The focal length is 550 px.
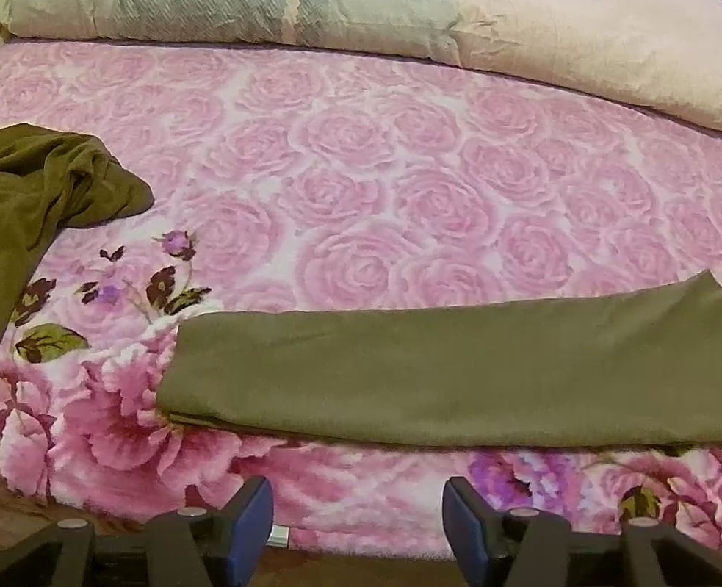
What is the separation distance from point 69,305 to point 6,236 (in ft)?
0.390

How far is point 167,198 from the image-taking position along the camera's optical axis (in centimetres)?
60.7

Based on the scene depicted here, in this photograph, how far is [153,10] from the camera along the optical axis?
2.562ft

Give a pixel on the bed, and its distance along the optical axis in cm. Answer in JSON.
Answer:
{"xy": [369, 195], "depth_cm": 63.0}

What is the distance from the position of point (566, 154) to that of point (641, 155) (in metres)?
0.144

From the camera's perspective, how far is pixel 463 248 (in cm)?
59.3

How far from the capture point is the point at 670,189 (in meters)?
0.717

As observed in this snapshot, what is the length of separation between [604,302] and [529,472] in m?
0.211

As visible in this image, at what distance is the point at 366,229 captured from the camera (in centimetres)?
59.6

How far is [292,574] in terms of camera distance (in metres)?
0.433

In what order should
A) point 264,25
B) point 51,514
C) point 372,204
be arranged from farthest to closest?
point 264,25 → point 372,204 → point 51,514

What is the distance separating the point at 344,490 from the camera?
422mm

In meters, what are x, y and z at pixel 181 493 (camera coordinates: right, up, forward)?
(-0.144, -0.156, 0.409)

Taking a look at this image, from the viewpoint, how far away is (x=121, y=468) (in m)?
0.415

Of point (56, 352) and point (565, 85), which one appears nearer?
point (56, 352)

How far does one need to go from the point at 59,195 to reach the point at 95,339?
7.23 inches

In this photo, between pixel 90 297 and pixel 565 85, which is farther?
pixel 565 85

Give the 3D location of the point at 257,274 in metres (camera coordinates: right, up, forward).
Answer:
(-0.102, 0.020, 0.547)
